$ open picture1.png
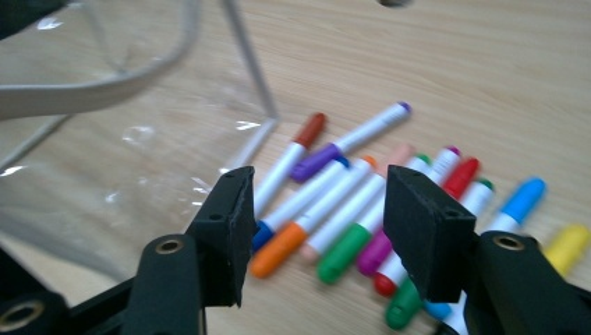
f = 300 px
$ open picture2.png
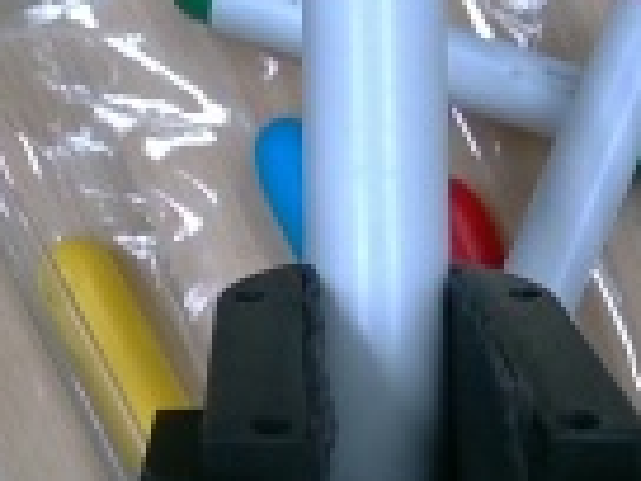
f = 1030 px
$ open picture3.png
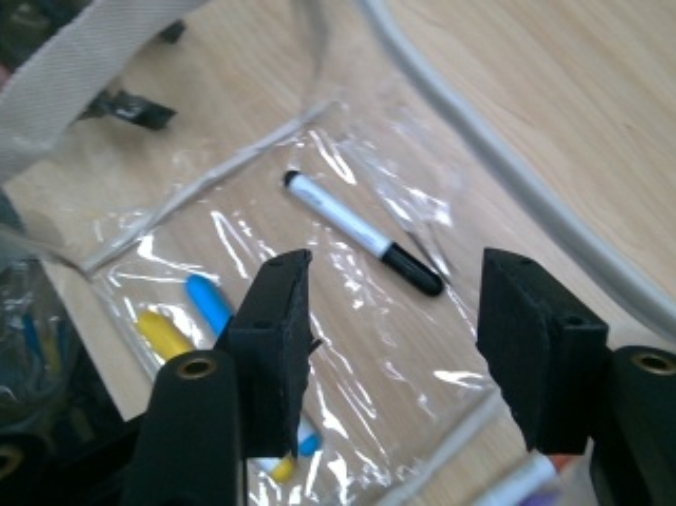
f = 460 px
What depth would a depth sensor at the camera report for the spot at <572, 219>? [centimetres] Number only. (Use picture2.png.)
18.6
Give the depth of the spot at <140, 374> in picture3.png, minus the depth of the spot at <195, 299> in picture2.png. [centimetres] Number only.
8.3
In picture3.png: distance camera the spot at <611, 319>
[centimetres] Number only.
30.4
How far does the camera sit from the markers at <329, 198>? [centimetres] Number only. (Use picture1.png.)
23.7
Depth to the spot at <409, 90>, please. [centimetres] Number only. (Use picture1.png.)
32.3
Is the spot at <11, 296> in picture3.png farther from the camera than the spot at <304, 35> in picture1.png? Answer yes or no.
No.
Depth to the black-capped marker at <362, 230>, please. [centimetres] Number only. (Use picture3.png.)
30.8
